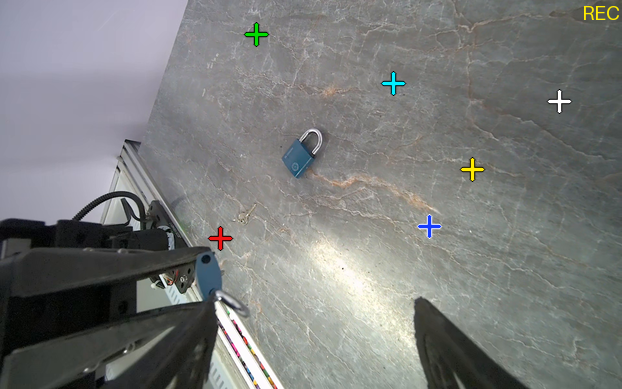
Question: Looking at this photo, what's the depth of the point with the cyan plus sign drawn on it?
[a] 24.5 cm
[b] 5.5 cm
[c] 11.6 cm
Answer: a

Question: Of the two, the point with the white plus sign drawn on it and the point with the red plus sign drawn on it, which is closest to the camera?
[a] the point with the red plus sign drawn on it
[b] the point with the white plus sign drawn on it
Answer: b

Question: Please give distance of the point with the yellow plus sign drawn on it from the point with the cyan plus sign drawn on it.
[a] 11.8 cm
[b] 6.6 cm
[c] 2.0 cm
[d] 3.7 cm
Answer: a

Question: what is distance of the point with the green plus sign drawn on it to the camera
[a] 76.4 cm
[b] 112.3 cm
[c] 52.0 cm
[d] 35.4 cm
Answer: d

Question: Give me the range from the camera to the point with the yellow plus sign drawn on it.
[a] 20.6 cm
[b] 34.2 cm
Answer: a

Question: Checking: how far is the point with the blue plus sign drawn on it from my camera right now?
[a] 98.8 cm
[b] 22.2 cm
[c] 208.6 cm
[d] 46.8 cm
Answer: b

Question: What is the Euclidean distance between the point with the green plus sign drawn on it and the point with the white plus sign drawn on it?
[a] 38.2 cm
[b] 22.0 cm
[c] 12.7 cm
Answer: a

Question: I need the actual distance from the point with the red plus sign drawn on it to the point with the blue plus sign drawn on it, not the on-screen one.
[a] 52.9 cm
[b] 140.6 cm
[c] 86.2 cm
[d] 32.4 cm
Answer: d

